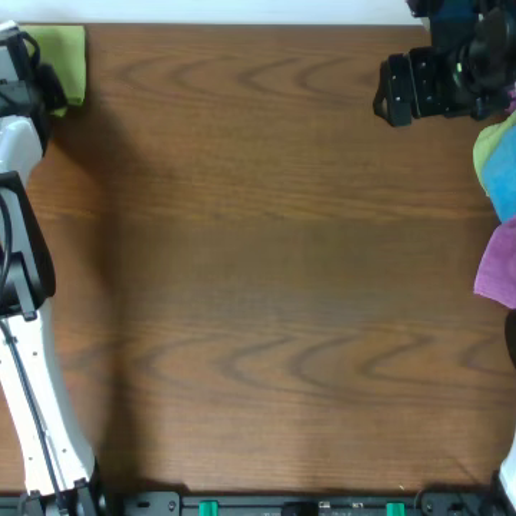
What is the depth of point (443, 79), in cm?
60.8
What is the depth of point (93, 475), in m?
0.709
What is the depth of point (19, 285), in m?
0.616
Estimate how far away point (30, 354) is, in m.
0.640
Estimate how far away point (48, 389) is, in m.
0.654
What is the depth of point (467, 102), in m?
0.609
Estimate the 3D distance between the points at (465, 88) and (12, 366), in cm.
50.2
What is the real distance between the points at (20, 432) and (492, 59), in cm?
55.6
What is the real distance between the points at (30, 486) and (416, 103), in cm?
54.3
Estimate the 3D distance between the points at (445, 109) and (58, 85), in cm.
59.0
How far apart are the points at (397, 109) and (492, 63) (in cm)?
13.8
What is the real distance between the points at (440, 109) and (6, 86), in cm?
53.6
